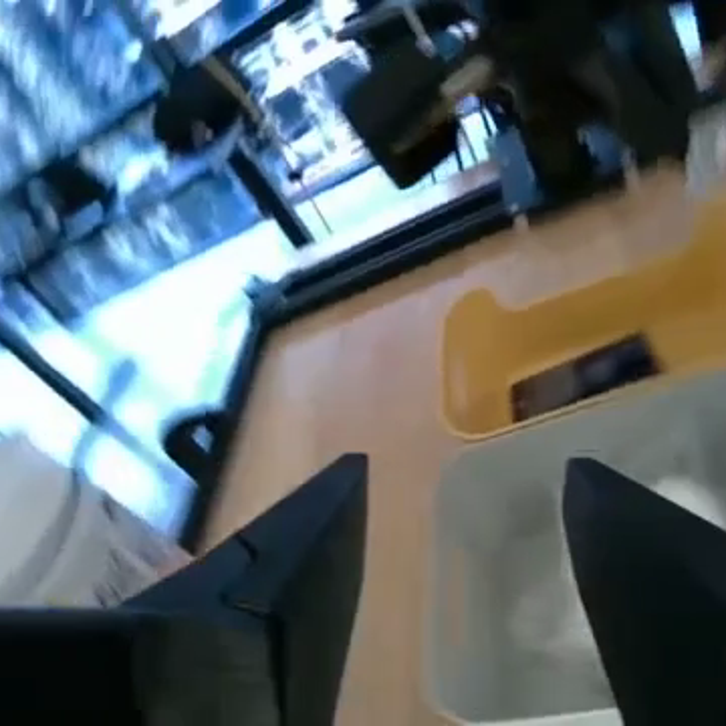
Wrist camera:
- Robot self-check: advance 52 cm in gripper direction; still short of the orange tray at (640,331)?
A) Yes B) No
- B) No
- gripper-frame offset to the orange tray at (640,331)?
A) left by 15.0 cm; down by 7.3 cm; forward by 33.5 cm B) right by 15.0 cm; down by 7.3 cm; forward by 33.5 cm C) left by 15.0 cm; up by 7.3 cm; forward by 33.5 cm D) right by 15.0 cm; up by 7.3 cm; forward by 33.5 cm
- B) right by 15.0 cm; down by 7.3 cm; forward by 33.5 cm
